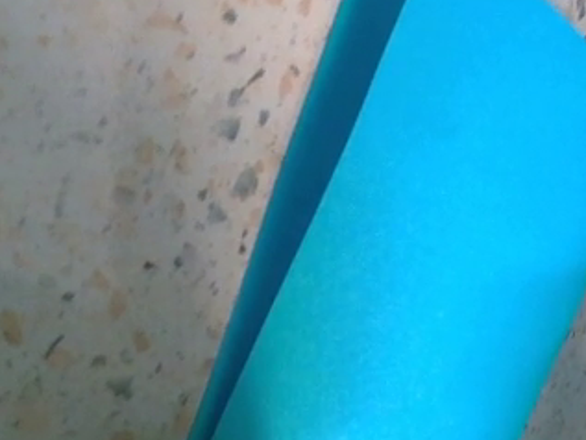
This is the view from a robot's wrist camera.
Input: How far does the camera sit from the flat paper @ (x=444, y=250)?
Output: 0.112m from the camera.
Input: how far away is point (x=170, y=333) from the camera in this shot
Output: Roughly 0.078m from the viewpoint.
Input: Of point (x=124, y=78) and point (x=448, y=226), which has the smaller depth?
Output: Point (x=124, y=78), I think.
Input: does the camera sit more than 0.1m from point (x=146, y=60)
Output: no
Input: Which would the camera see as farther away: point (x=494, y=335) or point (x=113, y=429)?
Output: Probably point (x=494, y=335).
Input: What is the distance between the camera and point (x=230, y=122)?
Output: It's about 0.077m away.
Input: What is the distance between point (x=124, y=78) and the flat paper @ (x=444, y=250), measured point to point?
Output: Approximately 0.062m.
